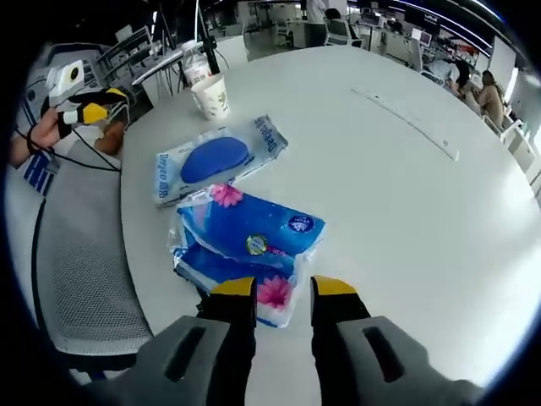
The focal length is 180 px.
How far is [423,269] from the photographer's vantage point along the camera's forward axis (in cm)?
14.5

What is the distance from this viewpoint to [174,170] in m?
0.25

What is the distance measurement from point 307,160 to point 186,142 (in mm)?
231

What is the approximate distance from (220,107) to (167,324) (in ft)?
1.19

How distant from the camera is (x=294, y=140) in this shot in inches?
10.47

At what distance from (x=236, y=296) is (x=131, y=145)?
50.6 centimetres

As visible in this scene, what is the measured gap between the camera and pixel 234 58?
156.2 cm

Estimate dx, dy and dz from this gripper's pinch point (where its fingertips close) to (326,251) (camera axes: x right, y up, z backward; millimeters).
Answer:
(39, -1, -48)

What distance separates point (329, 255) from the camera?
174 millimetres

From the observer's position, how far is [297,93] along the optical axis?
352 millimetres

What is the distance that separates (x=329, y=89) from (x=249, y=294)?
0.43 m

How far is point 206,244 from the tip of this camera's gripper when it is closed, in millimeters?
87

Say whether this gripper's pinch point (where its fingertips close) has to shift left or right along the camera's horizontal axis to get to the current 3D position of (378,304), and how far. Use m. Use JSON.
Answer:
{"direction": "right", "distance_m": 0.091}

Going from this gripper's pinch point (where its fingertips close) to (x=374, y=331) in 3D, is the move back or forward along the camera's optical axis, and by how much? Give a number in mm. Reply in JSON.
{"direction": "back", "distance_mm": 83}

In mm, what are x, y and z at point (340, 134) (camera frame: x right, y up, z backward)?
(100, 101, -266)

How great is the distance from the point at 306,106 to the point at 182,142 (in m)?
0.25

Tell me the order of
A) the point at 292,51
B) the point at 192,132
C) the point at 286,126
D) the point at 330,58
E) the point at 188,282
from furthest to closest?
the point at 292,51 > the point at 330,58 > the point at 192,132 > the point at 286,126 > the point at 188,282

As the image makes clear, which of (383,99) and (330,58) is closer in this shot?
(383,99)

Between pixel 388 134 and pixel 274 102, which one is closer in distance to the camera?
pixel 388 134

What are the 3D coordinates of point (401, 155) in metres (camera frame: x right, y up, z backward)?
(0.198, 0.068, -0.234)

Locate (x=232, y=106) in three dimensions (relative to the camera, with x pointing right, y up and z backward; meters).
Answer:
(-0.101, 0.201, -0.349)

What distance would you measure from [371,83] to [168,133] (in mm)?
546

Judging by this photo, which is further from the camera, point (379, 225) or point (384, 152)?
point (384, 152)

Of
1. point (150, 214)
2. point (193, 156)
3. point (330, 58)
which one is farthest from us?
point (330, 58)

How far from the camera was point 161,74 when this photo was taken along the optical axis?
46.70 inches

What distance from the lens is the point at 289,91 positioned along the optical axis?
1.181 feet

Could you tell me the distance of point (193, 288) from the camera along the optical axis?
165 mm
